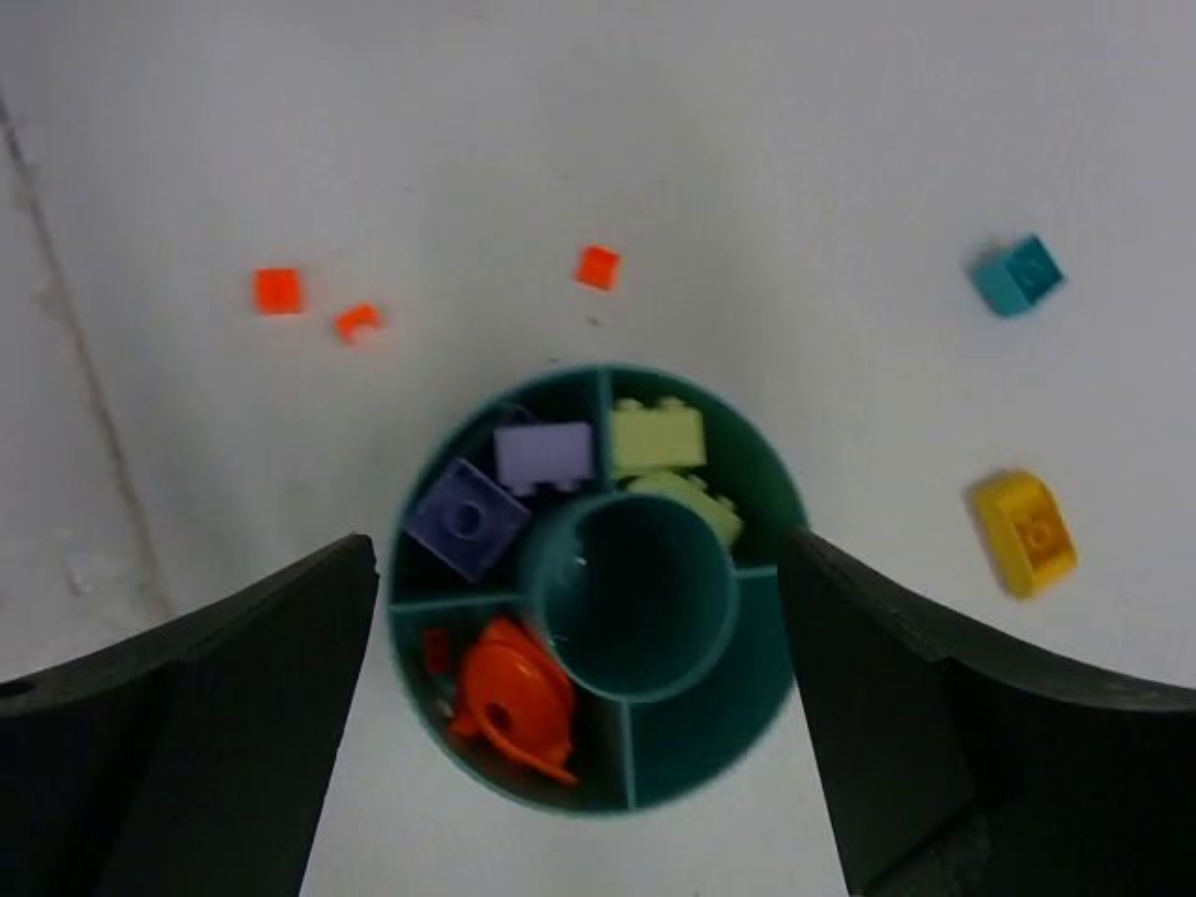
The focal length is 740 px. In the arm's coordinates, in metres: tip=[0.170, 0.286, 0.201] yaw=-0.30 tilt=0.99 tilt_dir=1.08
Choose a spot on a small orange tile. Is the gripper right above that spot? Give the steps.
Small orange tile: pixel (275, 284)
Spot straight below the gripper: (500, 537)
Error right in the image ≈ -0.084 m
Error up in the image ≈ 0.103 m
Image right, in the arm's axes = (cos(yaw), sin(yaw)) = (cos(-0.30), sin(-0.30)) = (0.955, -0.296)
Image up, in the arm's axes = (-sin(yaw), cos(yaw)) = (0.296, 0.955)
Move = error right × image right + error up × image up = -0.084 × (0.955, -0.296) + 0.103 × (0.296, 0.955) = (-0.050, 0.123) m
New position = tip + move = (0.170, 0.286) + (-0.050, 0.123) = (0.120, 0.409) m
Length of the move = √((-0.050)² + 0.123²) = 0.133 m
Lined up (within 0.02 m)? 0.133 ≥ 0.02, so no
